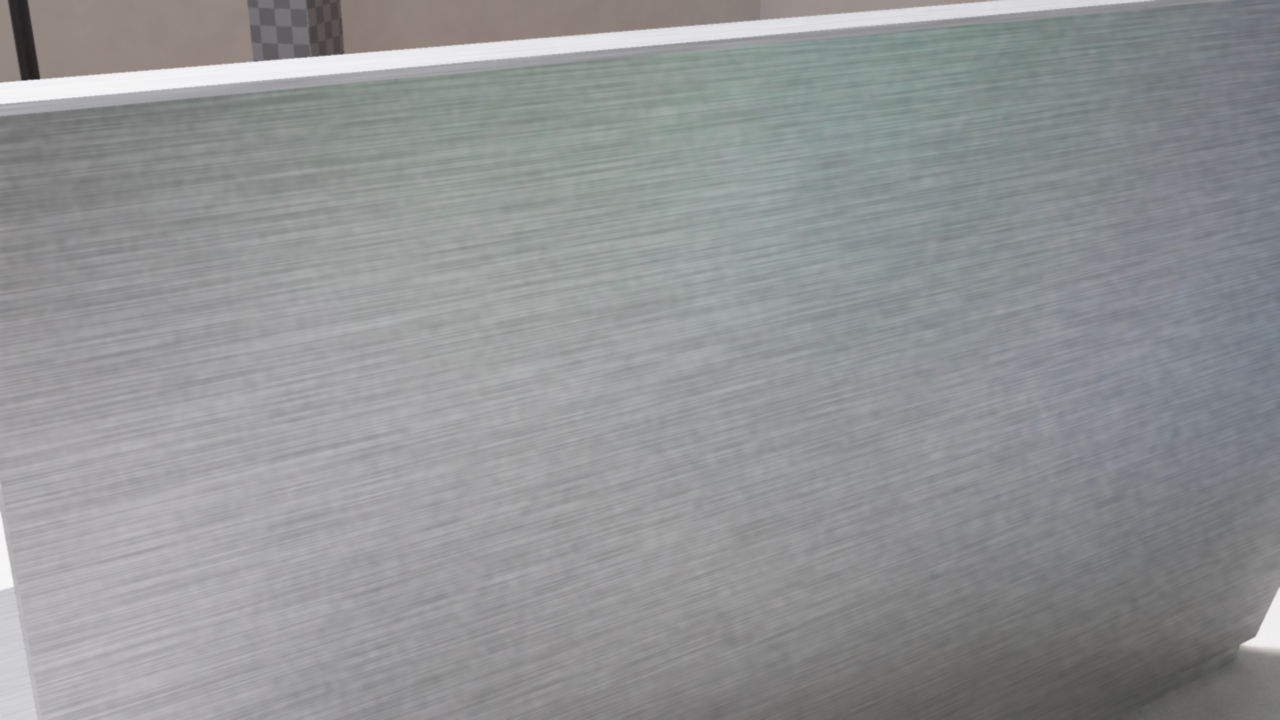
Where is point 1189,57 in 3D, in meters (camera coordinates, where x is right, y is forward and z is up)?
(0.102, 0.244, 0.056)

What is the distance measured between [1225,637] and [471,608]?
11.08 inches

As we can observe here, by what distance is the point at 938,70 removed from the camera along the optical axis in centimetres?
21.1

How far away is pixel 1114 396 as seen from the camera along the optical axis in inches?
11.52

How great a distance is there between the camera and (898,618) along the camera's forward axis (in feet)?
0.955

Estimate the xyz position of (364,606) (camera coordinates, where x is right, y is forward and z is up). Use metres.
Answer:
(-0.042, 0.203, -0.038)

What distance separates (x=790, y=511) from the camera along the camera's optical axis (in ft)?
0.818

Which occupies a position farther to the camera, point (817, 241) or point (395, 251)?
point (817, 241)

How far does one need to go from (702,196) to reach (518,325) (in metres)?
0.034

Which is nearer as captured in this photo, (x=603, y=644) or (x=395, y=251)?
(x=395, y=251)

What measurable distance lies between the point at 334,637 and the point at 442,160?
3.10 inches

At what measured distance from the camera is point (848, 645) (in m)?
0.286

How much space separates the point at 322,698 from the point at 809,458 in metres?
0.096

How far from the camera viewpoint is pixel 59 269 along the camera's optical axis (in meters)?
0.150

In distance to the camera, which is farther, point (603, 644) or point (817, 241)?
point (603, 644)

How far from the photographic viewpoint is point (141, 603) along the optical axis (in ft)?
0.591

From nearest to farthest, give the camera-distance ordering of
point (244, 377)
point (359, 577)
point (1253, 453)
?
point (244, 377), point (359, 577), point (1253, 453)

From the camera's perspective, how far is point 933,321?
243 millimetres

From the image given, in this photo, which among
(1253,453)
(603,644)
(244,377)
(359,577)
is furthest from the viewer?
(1253,453)

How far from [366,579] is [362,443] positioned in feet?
0.084

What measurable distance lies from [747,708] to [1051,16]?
0.150 m

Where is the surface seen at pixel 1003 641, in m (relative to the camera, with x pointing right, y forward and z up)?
(0.089, 0.324, -0.069)

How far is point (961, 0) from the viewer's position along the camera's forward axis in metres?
4.194
